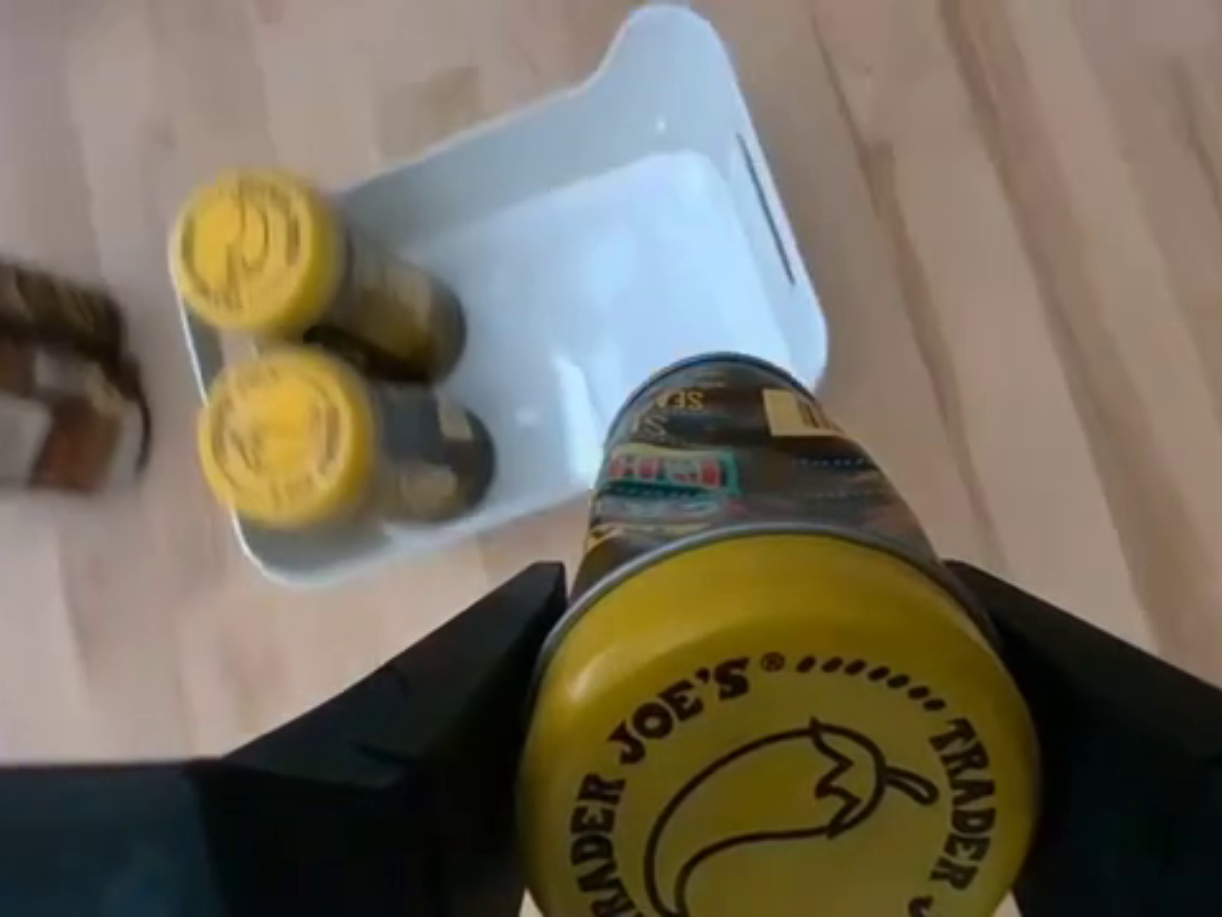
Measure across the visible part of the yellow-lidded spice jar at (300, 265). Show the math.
Actual size ≈ 10.5 cm
Opposite edges: (173, 227), (461, 313)
Size in the image = √((461 − 173)² + (313 − 227)²) = 301 px
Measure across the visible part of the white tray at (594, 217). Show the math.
Actual size ≈ 13.5 cm
Opposite edges: (418, 158), (575, 495)
Size in the image = √((575 − 418)² + (495 − 158)²) = 372 px
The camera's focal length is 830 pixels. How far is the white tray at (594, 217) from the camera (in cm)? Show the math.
Depth = focal length × actual size ÷ size in the image = 830 × 13.5 ÷ 372 = 30.1 cm
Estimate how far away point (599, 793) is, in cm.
6.9
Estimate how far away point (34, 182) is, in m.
0.378
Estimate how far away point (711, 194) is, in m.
0.328
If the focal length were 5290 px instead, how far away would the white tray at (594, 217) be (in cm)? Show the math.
Depth = focal length × actual size ÷ size in the image = 5290 × 13.5 ÷ 372 = 192.0 cm
